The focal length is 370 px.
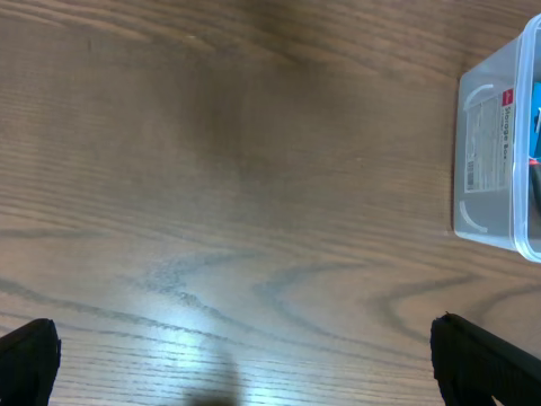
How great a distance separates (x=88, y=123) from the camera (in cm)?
32.2

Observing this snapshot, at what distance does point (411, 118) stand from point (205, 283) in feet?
0.837

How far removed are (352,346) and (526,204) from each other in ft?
0.633

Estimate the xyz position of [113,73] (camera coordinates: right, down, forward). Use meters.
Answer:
(-0.143, -0.117, 0.326)

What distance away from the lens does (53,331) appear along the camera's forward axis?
0.094 metres

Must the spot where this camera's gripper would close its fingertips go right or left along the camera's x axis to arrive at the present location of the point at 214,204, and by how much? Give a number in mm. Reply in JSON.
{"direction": "left", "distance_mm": 47}

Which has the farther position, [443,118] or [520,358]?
[443,118]

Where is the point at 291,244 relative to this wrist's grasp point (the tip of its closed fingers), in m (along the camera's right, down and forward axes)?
(0.024, 0.005, 0.251)

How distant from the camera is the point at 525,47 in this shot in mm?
274

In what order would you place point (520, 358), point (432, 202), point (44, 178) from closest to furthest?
point (520, 358)
point (44, 178)
point (432, 202)

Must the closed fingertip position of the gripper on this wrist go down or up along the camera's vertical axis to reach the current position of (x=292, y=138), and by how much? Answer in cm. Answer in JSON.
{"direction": "up", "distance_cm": 9.5}

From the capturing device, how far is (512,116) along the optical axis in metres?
0.282

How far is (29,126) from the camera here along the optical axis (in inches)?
12.39

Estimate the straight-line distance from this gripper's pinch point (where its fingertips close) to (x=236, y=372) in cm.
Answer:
27.2

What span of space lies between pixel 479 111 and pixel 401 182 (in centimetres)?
9.1

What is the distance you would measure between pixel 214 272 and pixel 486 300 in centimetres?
27.3

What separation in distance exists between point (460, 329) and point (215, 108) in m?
0.295

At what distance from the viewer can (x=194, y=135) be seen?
33.5 centimetres

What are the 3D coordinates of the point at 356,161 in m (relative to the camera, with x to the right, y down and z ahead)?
(0.083, -0.040, 0.357)

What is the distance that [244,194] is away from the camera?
34.0 centimetres

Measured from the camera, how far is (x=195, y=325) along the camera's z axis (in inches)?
13.06

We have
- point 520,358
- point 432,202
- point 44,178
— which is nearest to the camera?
point 520,358

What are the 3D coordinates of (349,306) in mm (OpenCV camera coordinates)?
(76, 99, 353)

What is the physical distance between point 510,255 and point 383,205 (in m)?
0.144

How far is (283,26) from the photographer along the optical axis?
34.9 cm

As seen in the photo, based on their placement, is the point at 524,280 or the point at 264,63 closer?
the point at 264,63

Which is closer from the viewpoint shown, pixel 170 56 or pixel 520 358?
pixel 520 358
